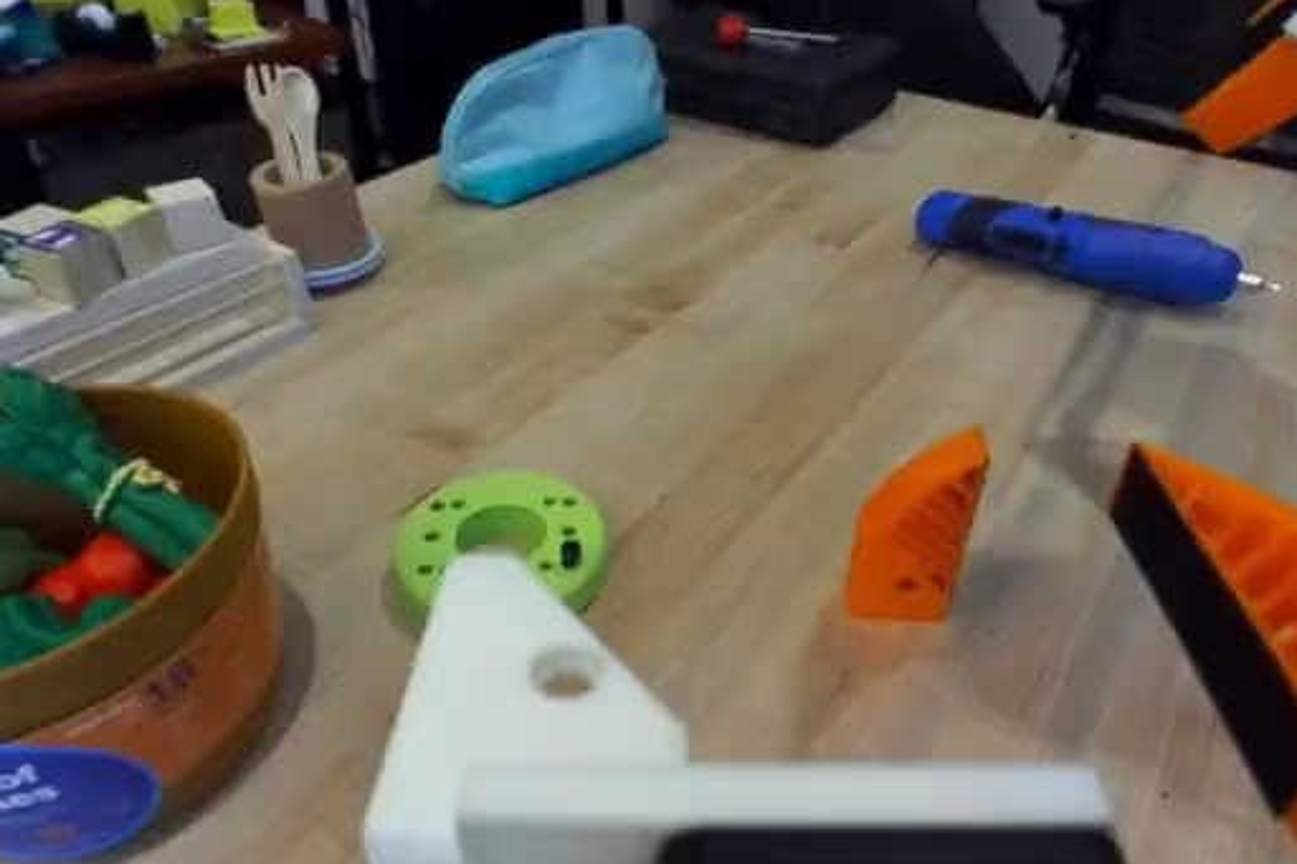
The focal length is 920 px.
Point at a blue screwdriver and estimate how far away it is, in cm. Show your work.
Pixel: (1141, 259)
Opposite edges: (915, 216), (1278, 287)
Size in pixels = sqrt((1278 - 915)^2 + (287 - 216)^2) = 370 px
Real size: about 24.5 cm
Distance from the camera = focal length * real size / size in pixels = 920 * 24.5 / 370 = 60.9 cm
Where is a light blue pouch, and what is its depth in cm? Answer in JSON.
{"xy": [556, 115], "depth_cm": 71.4}
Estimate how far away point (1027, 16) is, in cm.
214.2
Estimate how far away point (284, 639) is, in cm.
36.5
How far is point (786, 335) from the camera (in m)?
0.559
